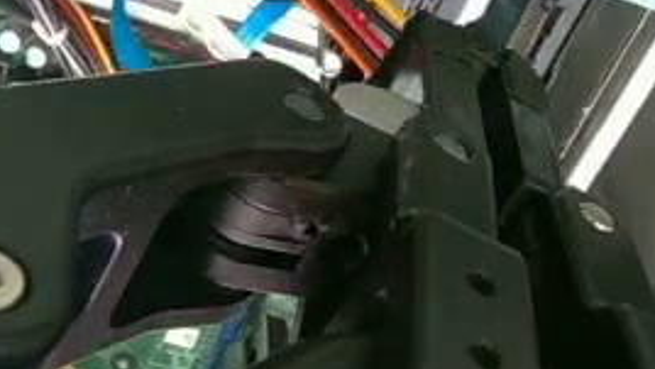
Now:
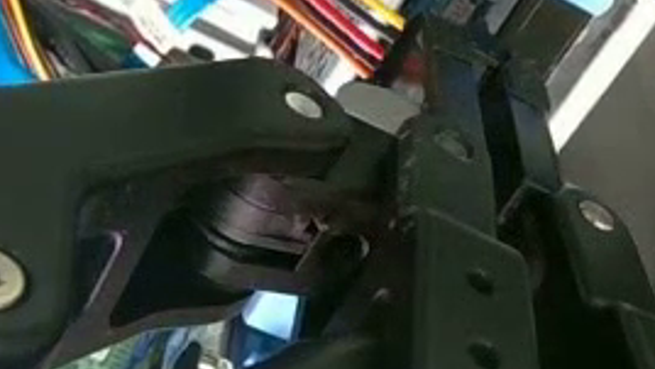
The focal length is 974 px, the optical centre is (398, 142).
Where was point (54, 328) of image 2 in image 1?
on the gripper
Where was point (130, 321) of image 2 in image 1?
on the gripper
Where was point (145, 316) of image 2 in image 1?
on the gripper
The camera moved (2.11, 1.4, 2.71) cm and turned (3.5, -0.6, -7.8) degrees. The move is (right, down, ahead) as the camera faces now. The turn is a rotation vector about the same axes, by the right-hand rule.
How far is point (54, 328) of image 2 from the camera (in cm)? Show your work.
Match in image 1: it moves with the camera, so can't triangulate
Depth by eye ~ 7.0 cm
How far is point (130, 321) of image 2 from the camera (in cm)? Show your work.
Match in image 1: it moves with the camera, so can't triangulate
Depth by eye ~ 10.7 cm
